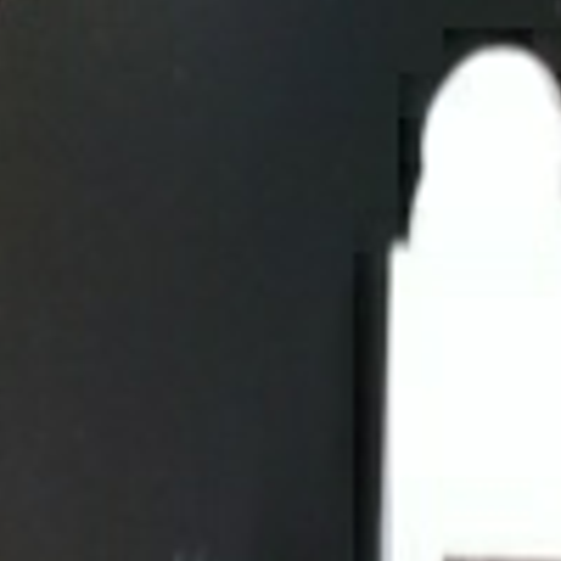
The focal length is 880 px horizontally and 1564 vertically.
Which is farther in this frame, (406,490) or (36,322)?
(36,322)

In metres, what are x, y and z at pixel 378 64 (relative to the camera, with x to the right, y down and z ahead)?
(0.017, -0.021, 0.151)

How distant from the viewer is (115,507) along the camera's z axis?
118 millimetres

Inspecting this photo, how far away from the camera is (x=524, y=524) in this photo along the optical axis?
76mm

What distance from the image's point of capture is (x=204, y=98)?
149mm

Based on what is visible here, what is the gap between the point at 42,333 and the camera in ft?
0.429

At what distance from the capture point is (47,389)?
0.415ft

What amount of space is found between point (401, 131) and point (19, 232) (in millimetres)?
60

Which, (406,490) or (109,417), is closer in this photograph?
(406,490)

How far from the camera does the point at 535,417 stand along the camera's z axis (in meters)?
0.081

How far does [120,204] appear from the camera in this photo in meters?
0.140

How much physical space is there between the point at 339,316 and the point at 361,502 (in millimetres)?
19

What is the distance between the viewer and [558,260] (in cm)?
8.9

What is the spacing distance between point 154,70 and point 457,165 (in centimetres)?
6.4

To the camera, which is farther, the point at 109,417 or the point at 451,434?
the point at 109,417

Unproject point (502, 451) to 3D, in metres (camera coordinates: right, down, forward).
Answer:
(0.020, 0.009, 0.080)

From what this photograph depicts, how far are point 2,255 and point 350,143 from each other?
54mm

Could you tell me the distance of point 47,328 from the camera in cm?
13.1

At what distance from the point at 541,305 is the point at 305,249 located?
0.053 metres

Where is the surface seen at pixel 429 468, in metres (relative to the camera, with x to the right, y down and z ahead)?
(0.013, 0.010, 0.079)

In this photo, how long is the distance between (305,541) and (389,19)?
6.3 cm
